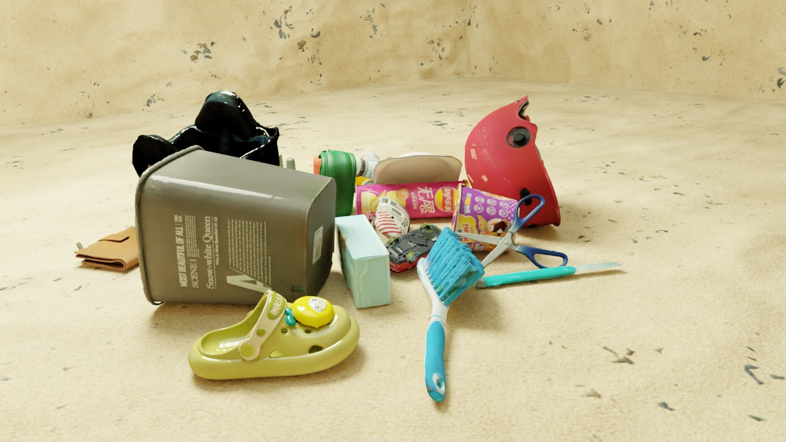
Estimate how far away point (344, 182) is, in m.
1.054
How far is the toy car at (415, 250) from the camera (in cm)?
86.3
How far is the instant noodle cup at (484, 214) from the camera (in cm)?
89.7
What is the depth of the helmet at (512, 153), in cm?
100.6
